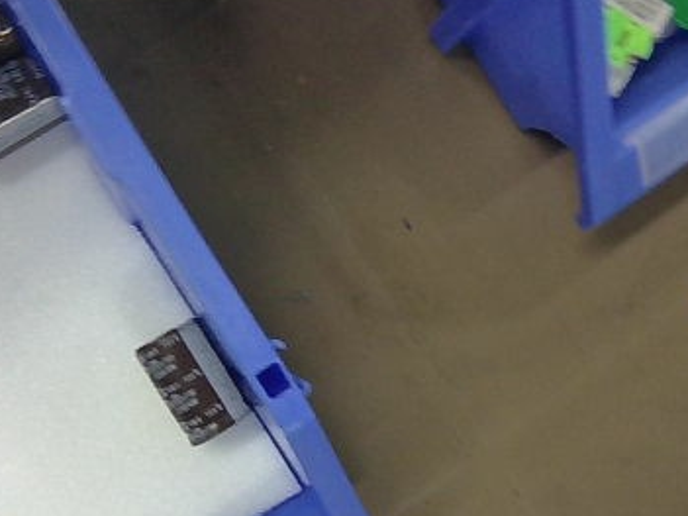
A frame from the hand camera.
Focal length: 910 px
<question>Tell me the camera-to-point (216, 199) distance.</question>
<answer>16.5 inches</answer>
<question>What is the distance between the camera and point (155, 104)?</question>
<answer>16.4 inches</answer>
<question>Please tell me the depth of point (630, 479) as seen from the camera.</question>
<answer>17.5 inches</answer>
